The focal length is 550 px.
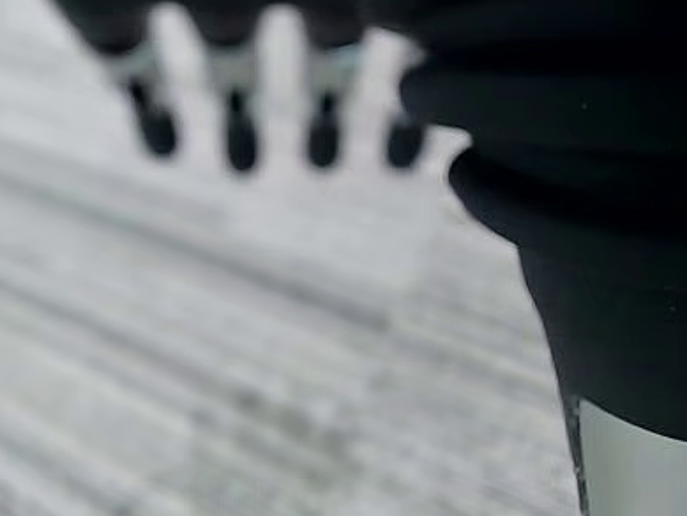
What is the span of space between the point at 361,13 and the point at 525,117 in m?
0.031

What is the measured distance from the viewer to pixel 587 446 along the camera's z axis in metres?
0.092

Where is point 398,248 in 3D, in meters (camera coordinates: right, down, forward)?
(0.037, -0.007, 0.378)

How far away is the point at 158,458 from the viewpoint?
0.282 metres

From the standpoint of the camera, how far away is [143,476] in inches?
10.86

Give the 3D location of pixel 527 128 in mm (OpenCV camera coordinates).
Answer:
(21, -15, 65)

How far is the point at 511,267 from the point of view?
14.34 inches

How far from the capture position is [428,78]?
0.073 meters

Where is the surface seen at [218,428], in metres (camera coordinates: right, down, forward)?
(-0.067, 0.091, 0.293)

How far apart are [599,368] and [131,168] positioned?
43.2 centimetres

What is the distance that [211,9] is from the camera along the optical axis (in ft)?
0.364

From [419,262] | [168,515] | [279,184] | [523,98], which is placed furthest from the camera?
[279,184]

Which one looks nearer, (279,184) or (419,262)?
(419,262)

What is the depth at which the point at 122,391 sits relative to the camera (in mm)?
309

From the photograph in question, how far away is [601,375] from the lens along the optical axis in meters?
0.081

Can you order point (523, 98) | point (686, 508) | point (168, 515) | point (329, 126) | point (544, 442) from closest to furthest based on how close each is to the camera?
point (523, 98) < point (686, 508) < point (329, 126) < point (168, 515) < point (544, 442)

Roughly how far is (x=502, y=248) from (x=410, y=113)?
1.016 feet

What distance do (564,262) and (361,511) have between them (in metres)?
0.227

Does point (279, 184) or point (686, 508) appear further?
point (279, 184)

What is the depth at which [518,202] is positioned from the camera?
0.237 ft

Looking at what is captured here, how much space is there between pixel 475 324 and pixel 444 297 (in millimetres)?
26

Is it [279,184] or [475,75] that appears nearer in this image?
[475,75]
